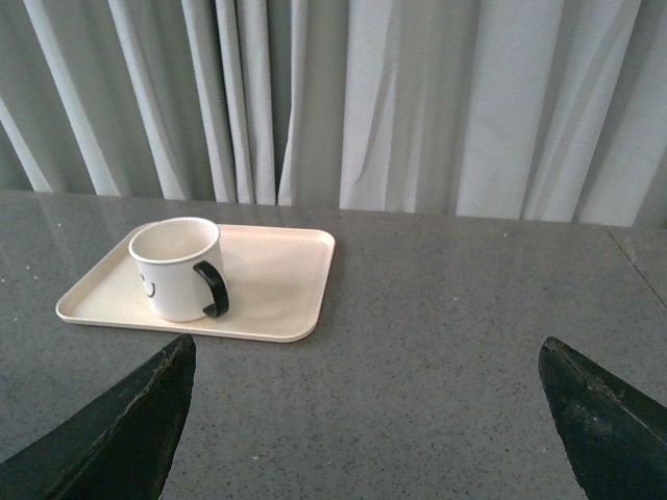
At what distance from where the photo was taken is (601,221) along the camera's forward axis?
63.1 centimetres

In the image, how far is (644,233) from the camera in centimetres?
62.1

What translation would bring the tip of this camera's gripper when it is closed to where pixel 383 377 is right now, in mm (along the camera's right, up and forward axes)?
(39, -94, 292)

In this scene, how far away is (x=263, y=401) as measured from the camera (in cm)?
37.0

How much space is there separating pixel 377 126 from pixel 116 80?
43.2cm

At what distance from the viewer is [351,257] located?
57.1 cm

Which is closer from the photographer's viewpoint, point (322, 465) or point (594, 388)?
point (594, 388)

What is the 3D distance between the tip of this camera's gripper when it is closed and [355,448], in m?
0.267

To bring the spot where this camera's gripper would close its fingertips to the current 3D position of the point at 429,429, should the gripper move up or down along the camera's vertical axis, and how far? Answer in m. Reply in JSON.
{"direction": "down", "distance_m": 0.123}

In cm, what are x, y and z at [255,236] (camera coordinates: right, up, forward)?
(-11.6, 2.7, 62.0)

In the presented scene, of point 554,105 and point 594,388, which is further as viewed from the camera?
point 554,105

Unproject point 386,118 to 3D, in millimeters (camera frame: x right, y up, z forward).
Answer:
(73, 190, 576)

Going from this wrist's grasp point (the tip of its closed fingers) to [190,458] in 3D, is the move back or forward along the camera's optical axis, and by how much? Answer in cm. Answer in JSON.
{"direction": "forward", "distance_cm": 22.4}

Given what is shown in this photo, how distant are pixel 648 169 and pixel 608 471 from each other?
0.637 m

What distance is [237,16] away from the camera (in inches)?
22.19

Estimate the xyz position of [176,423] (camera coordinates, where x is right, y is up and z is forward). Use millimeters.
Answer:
(-34, -36, 89)

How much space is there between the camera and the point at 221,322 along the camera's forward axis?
458 mm

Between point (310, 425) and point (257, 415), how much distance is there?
0.154 feet

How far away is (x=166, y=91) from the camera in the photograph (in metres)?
0.649

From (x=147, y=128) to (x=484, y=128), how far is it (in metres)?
0.522

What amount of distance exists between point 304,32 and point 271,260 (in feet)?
0.986

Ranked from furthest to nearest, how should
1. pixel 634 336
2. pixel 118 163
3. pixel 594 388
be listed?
1. pixel 118 163
2. pixel 634 336
3. pixel 594 388

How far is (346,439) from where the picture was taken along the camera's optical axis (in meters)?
0.339

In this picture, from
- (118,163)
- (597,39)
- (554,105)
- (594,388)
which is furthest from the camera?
(118,163)

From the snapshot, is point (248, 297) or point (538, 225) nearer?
point (248, 297)

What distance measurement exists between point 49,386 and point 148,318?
0.113 metres

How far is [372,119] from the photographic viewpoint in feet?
1.877
